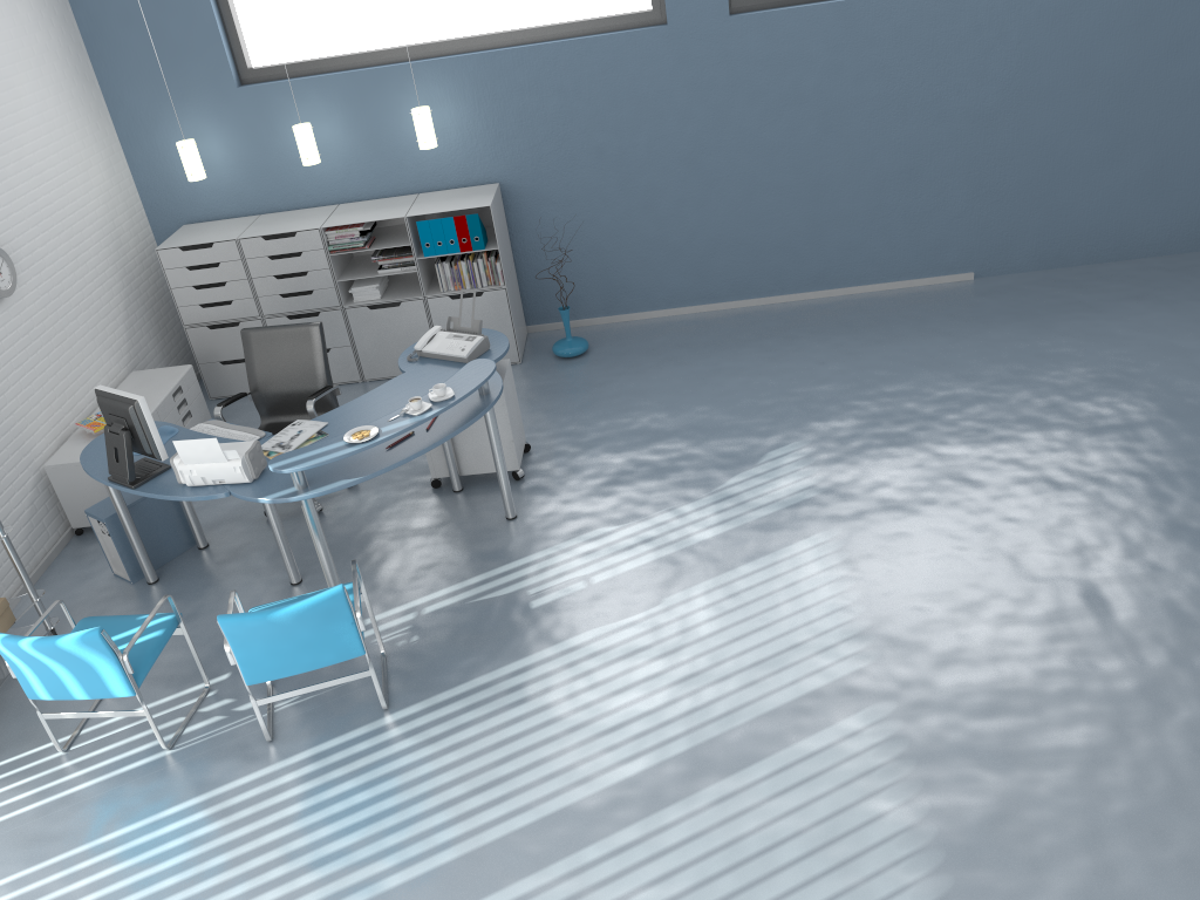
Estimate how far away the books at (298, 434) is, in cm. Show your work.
Edge pixels: (261, 448), (327, 423)
Physical size ≈ 34.4 cm
Size in the image = sqrt((327 - 261)^2 + (448 - 423)^2) = 71 px
Focal length ≈ 1040 px
Depth = focal length * physical size / size in the image = 1040 * 34.4 / 71 = 503.9 cm
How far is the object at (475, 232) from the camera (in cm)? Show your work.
Edge pixels: (473, 213), (481, 249)
Physical size ≈ 24.7 cm
Size in the image = sqrt((481 - 473)^2 + (249 - 213)^2) = 37 px
Depth = focal length * physical size / size in the image = 1040 * 24.7 / 37 = 694.3 cm
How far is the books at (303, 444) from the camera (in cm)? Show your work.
Edge pixels: (264, 455), (328, 433)
Physical size ≈ 32.4 cm
Size in the image = sqrt((328 - 264)^2 + (455 - 433)^2) = 68 px
Depth = focal length * physical size / size in the image = 1040 * 32.4 / 68 = 495.5 cm
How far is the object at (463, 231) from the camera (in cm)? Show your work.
Edge pixels: (459, 215), (466, 251)
Physical size ≈ 24.6 cm
Size in the image = sqrt((466 - 459)^2 + (251 - 215)^2) = 37 px
Depth = focal length * physical size / size in the image = 1040 * 24.6 / 37 = 691.5 cm
